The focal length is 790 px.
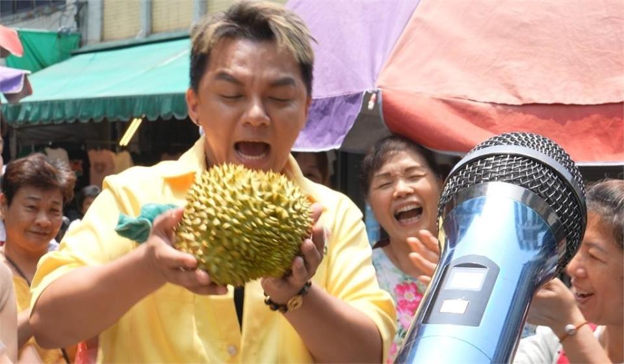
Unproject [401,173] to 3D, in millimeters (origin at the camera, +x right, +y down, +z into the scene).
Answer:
(402, -37, 3564)

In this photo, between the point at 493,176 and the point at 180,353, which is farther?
the point at 180,353

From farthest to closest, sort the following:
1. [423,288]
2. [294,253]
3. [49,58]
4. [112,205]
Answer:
1. [49,58]
2. [423,288]
3. [112,205]
4. [294,253]

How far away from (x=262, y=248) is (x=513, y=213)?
1.99ft

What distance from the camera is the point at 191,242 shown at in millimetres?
1545

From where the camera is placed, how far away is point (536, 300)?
2059mm

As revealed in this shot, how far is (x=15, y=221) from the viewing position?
4.06 metres

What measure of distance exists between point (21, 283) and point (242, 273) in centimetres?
232

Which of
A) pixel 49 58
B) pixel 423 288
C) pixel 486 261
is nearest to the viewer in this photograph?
pixel 486 261

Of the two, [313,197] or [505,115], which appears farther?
[505,115]

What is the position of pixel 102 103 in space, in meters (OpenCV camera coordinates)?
(-2.57, -0.97, 9.71)

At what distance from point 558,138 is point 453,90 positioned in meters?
0.53

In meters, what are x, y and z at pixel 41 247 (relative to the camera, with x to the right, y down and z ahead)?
(-1.39, 0.34, 4.07)

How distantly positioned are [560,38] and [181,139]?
8.61 m

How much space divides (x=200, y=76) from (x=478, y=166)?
0.98m

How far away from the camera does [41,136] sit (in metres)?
12.8

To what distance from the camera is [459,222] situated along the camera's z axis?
1.12 meters

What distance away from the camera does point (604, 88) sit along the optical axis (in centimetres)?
362

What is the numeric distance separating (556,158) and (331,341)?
743 mm

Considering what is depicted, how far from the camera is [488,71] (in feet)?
12.4

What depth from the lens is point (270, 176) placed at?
1.66 meters

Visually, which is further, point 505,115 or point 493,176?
point 505,115

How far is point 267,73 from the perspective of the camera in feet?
6.23
